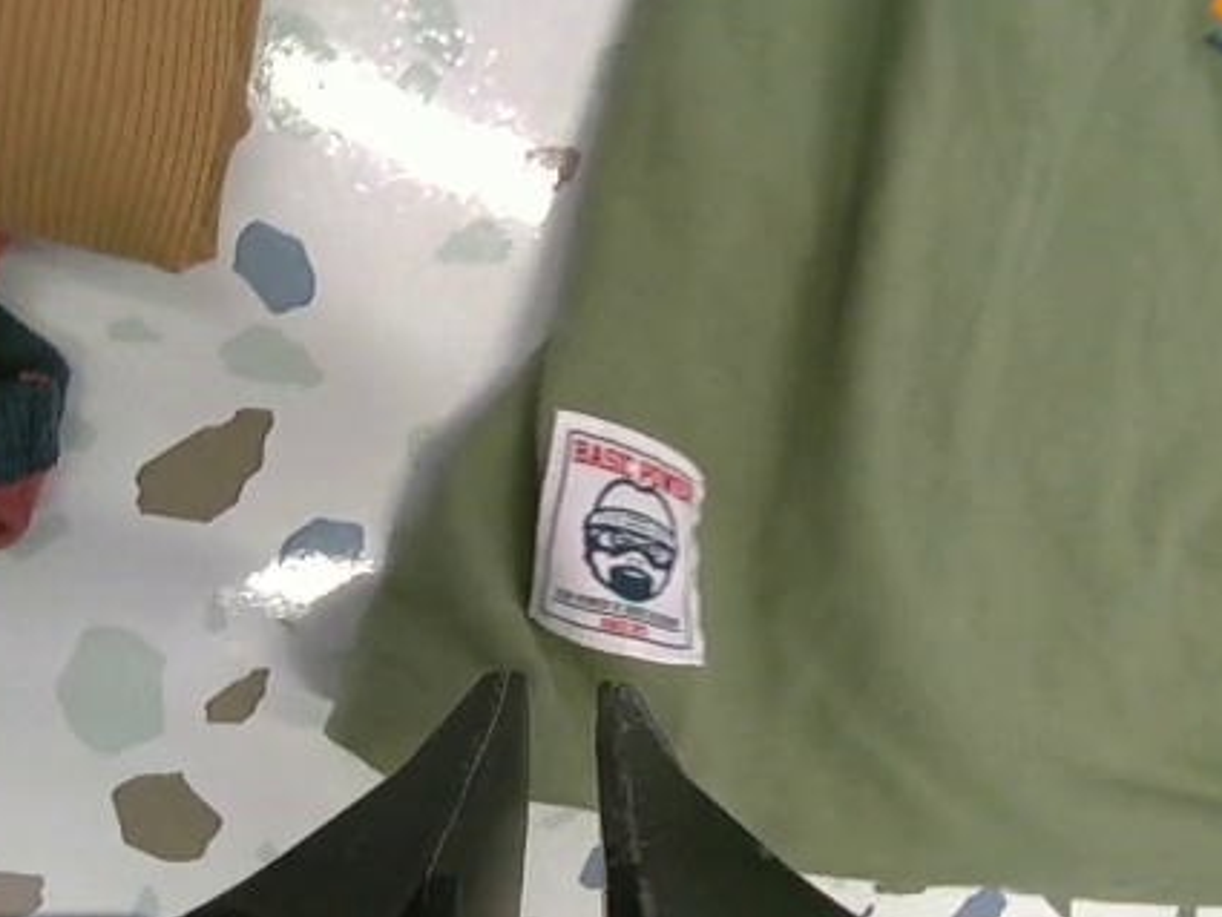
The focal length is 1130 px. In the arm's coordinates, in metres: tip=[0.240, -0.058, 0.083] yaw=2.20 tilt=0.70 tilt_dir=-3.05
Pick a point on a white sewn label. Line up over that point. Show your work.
White sewn label: at (619, 495)
Going straight down, the gripper lands at: (424, 551)
Offset right in the image ≈ 0.036 m
Offset up in the image ≈ 0.009 m
Image right, in the arm's axes = (cos(yaw), sin(yaw)) = (cos(2.20), sin(2.20)) = (-0.589, 0.808)
Image up, in the arm's axes = (-sin(yaw), cos(yaw)) = (-0.808, -0.589)
Move = offset right * image right + offset up * image up = 0.036 * (-0.589, 0.808) + 0.009 * (-0.808, -0.589) = (-0.028, 0.024) m
Target = tip + move = (0.240, -0.058) + (-0.028, 0.024) = (0.212, -0.034) m
Distance to move = sqrt((-0.028)^2 + 0.024^2) = 0.037 m
Lined up before the move (within 0.02 m)? 0.037 >= 0.02, so no
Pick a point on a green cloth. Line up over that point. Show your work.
Green cloth: at (1053, 199)
Going straight down, the gripper lands at: (424, 551)
Offset right in the image ≈ 0.140 m
Offset up in the image ≈ 0.065 m
Image right, in the arm's axes = (cos(yaw), sin(yaw)) = (cos(2.20), sin(2.20)) = (-0.589, 0.808)
Image up, in the arm's axes = (-sin(yaw), cos(yaw)) = (-0.808, -0.589)
Move = offset right * image right + offset up * image up = 0.140 * (-0.589, 0.808) + 0.065 * (-0.808, -0.589) = (-0.135, 0.075) m
Target = tip + move = (0.240, -0.058) + (-0.135, 0.075) = (0.105, 0.017) m
Distance to move = sqrt((-0.135)^2 + 0.075^2) = 0.154 m
Lined up before the move (within 0.02 m)? 0.154 >= 0.02, so no
